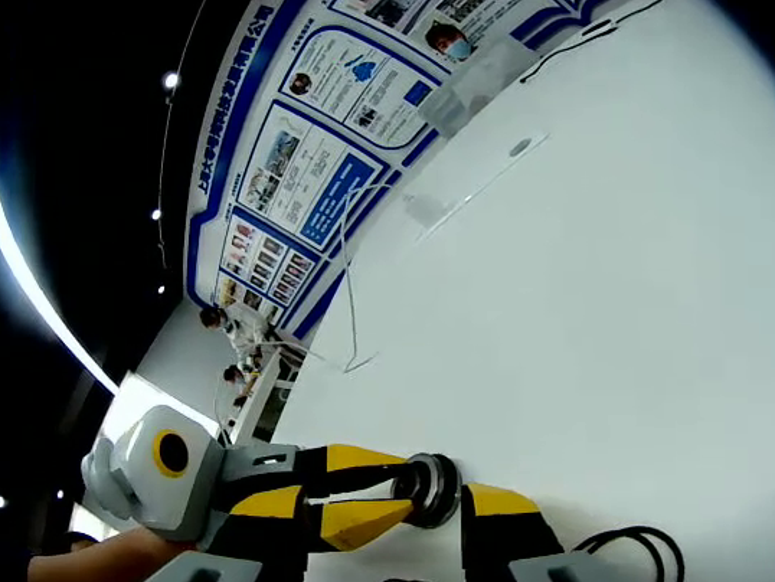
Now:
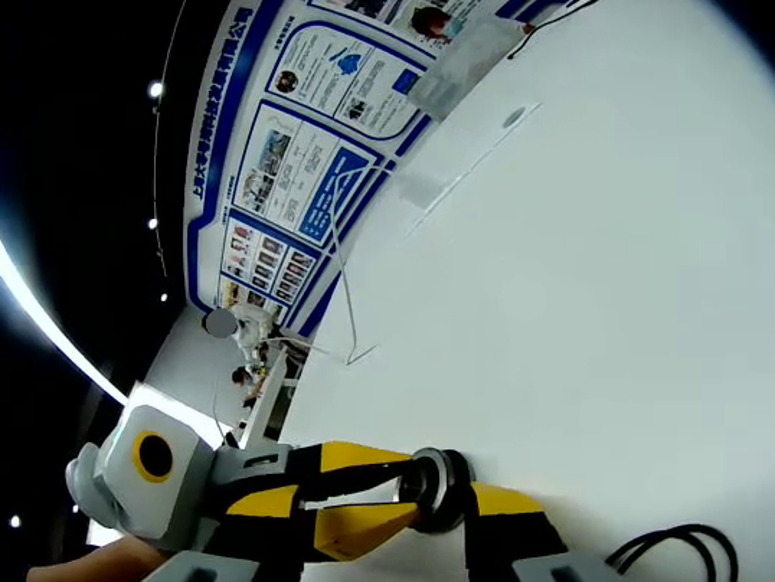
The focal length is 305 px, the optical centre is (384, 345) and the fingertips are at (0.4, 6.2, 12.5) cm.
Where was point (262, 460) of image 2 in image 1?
[270, 459]
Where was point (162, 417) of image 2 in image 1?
[179, 416]
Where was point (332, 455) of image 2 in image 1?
[336, 457]
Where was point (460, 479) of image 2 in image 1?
[449, 480]
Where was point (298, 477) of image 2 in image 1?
[303, 477]
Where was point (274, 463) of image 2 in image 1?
[282, 462]
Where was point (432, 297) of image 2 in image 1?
[431, 316]
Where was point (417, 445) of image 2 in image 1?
[410, 450]
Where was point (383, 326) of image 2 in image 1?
[382, 335]
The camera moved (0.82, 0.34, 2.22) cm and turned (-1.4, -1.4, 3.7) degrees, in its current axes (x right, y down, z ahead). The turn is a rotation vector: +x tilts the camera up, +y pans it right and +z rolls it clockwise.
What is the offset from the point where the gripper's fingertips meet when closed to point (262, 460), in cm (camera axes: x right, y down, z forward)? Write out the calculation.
Match in image 1: (270, 459)
Lens distortion: too large to triangulate
Estimated depth ≈ 16.1 cm
Right of the camera ≈ -7.2 cm
Down from the camera ≈ 6.8 cm
Offset = (right, down, depth) - fingertips = (-7.2, 6.8, 16.1) - (0.4, 6.2, 12.5) = (-7.6, 0.6, 3.6) cm
Between the fingers? no
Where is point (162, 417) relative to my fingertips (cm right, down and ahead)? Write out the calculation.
Match in image 1: (179, 416)
Lens distortion: too large to triangulate
Estimated depth ≈ 13.1 cm
Right of the camera ≈ -12.2 cm
Down from the camera ≈ 3.9 cm
Offset = (right, down, depth) - fingertips = (-12.2, 3.9, 13.1) - (0.4, 6.2, 12.5) = (-12.6, -2.3, 0.6) cm
Between the fingers? no
